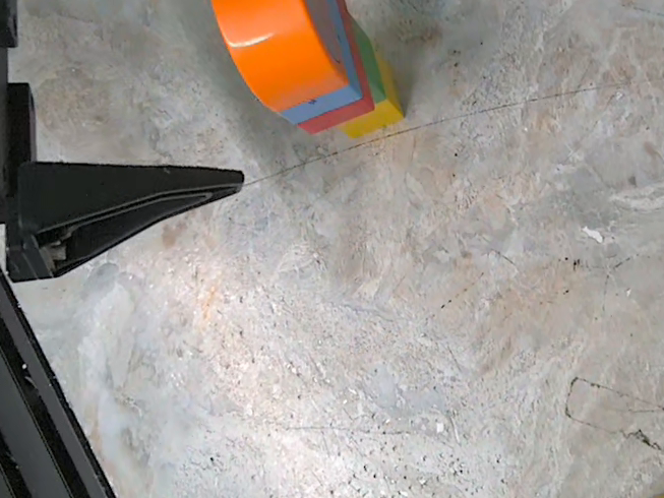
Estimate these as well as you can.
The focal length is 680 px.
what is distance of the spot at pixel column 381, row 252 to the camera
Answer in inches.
14.7 in.
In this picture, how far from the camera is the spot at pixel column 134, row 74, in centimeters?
43.0 cm.
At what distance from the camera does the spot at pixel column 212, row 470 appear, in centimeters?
39.6 cm.
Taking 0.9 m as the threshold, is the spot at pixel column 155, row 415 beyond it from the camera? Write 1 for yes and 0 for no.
0
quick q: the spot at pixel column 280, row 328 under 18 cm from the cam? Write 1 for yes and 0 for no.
0
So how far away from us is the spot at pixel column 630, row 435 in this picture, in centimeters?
32.8 cm.
